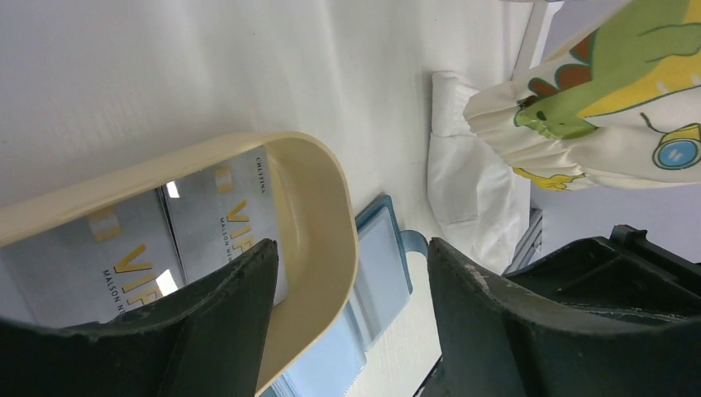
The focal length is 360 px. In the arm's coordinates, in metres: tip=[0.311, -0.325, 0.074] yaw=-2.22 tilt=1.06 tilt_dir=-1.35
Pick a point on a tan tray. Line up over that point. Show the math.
Tan tray: pixel (310, 188)
Going straight down, the gripper lands at: (268, 225)
Gap right in the picture: about 0.017 m
Gap up in the picture: about 0.019 m
Picture right, in the arm's axes = (cos(yaw), sin(yaw)) = (cos(-2.22), sin(-2.22)) = (-0.605, -0.797)
Picture up, in the arm's axes = (-sin(yaw), cos(yaw)) = (0.797, -0.605)
Move = gap right * picture right + gap up * picture up = 0.017 * (-0.605, -0.797) + 0.019 * (0.797, -0.605) = (0.005, -0.025) m
Goal = tip + move = (0.311, -0.325) + (0.005, -0.025) = (0.316, -0.350) m
Length of the move = sqrt(0.005^2 + (-0.025)^2) = 0.025 m
Lined up before the move (within 0.02 m)? 0.025 >= 0.02, so no
